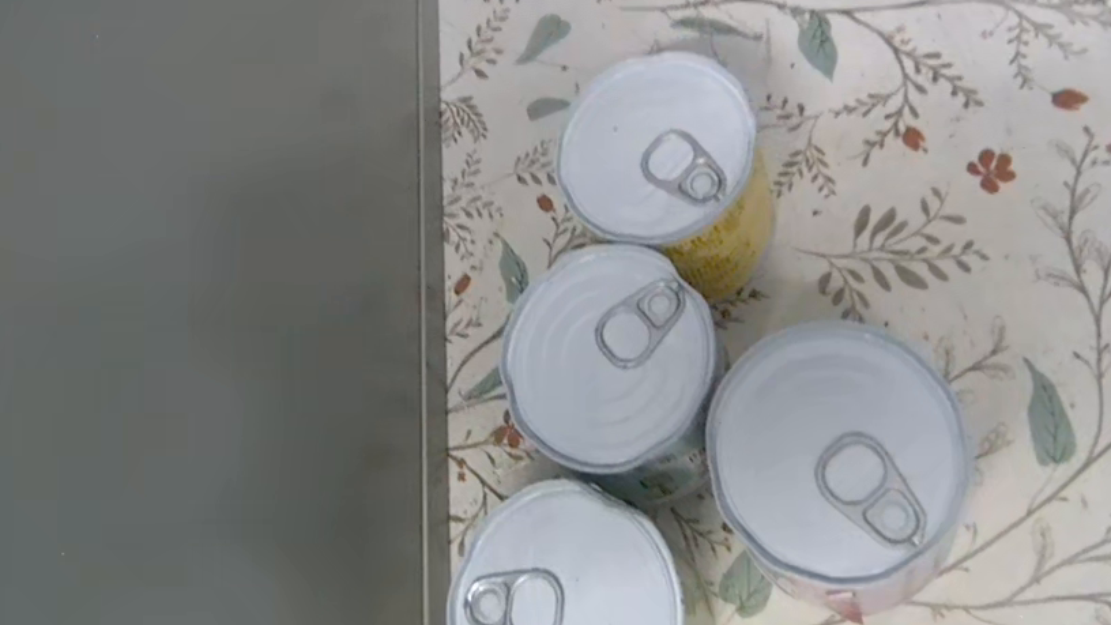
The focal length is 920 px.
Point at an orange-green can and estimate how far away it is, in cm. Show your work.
Position in the image: (666, 183)
Endpoints: (633, 243), (730, 74)
Size in the image = √((730 − 633)² + (243 − 74)²) = 195 px
Real size ≈ 6.9 cm
Depth = focal length × real size / size in the image = 920 × 6.9 / 195 = 32.6 cm
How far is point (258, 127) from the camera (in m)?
0.293
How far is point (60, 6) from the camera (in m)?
0.215
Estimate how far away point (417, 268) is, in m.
0.395
